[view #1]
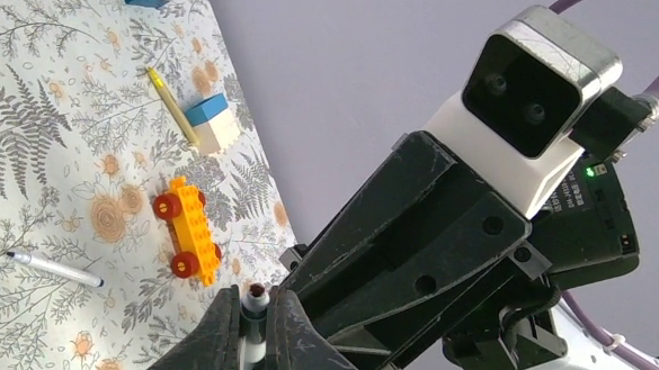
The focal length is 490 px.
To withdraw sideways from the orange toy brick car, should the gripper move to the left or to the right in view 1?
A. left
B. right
B

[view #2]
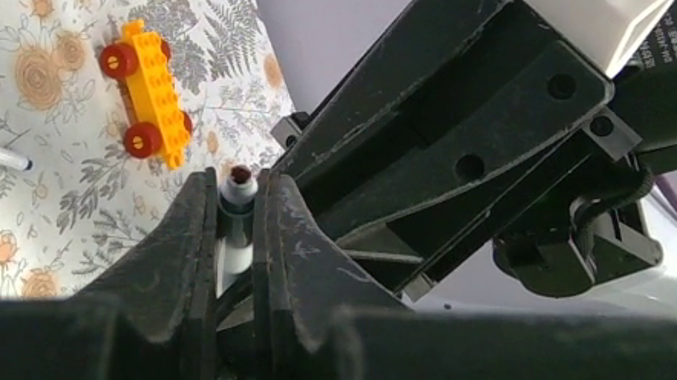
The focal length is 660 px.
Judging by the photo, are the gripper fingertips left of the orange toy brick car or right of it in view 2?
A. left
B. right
B

